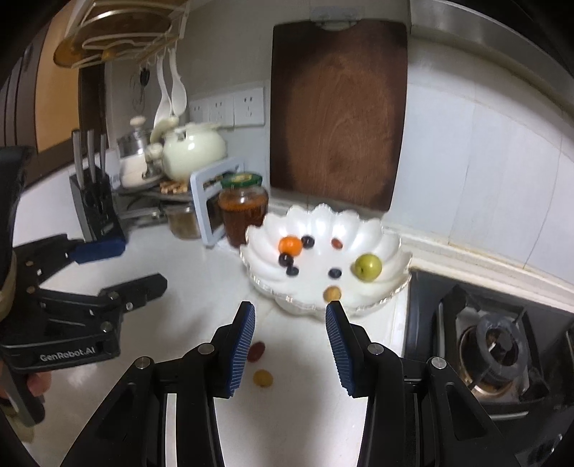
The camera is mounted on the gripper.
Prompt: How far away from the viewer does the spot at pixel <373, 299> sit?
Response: 31.9 cm

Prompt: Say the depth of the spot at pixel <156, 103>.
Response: 45.0 cm

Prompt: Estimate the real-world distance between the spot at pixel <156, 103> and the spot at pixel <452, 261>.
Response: 87.0 cm

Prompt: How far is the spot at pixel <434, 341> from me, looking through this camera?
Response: 25.8 cm

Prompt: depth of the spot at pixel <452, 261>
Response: 39.9 cm

